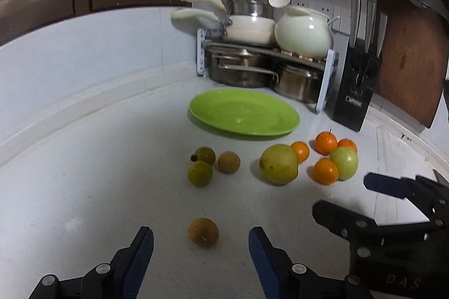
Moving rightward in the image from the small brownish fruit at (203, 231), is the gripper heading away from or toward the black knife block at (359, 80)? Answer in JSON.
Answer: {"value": "toward"}
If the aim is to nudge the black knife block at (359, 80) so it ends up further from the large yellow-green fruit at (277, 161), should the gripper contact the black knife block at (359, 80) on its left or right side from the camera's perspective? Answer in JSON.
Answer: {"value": "left"}
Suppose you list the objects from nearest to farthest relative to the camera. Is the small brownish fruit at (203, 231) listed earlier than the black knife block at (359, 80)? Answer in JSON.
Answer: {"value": "yes"}
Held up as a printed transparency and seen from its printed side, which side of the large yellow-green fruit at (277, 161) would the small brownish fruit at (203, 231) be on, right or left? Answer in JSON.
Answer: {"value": "left"}
